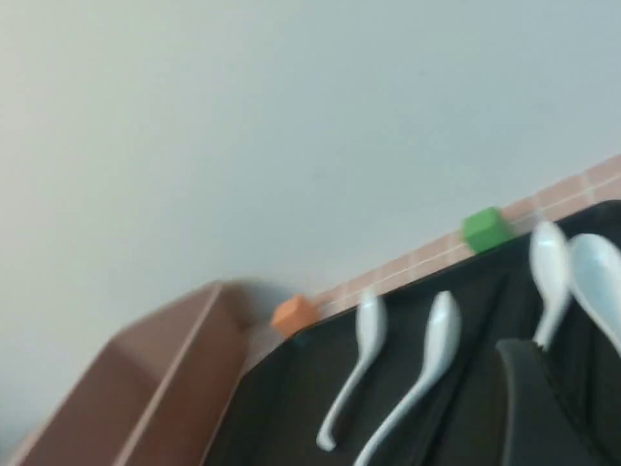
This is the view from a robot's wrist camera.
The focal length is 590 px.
Input: What is the Euclidean distance between the point at 17,246 and the point at 152,155?
(A) 37.7 centimeters
(B) 24.9 centimeters
Output: B
Input: Would you say the point at 590,362 or the point at 226,367 is farther from the camera?
(A) the point at 226,367
(B) the point at 590,362
Output: A
Input: Between the point at 255,265 and the point at 174,63, what's the distance?
(A) 24.9 centimeters
(B) 8.9 centimeters
(C) 14.9 centimeters
Output: A
Input: what is distance between the point at 590,362 and the point at 226,367
(A) 13.8 centimeters
(B) 23.4 centimeters
(C) 67.1 centimeters
(D) 39.6 centimeters
Output: D
Input: Farther one, the point at 174,63 or the point at 255,265?
(A) the point at 255,265
(B) the point at 174,63
Output: A
